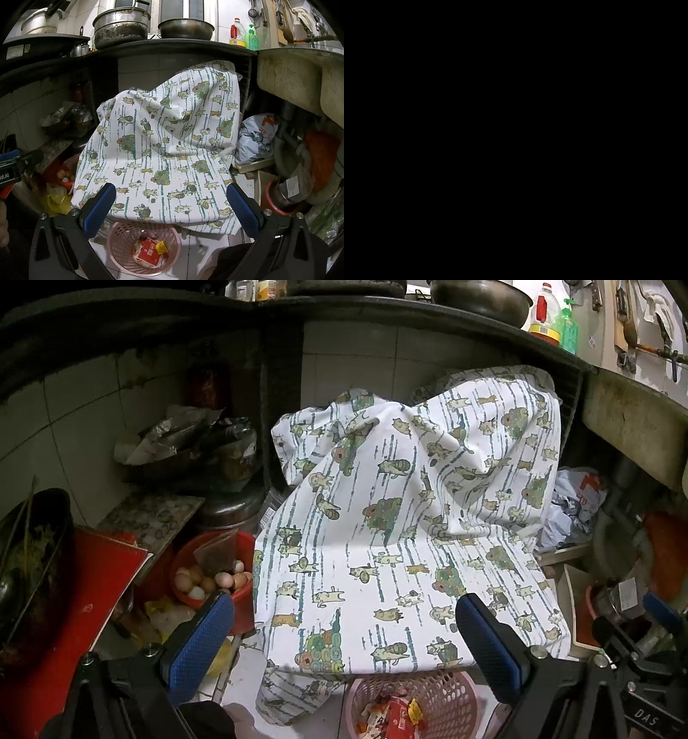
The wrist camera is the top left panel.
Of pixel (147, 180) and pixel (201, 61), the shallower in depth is pixel (147, 180).
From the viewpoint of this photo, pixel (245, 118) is 26 inches away.
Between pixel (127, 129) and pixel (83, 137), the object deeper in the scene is pixel (83, 137).
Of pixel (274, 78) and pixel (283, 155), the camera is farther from pixel (283, 155).
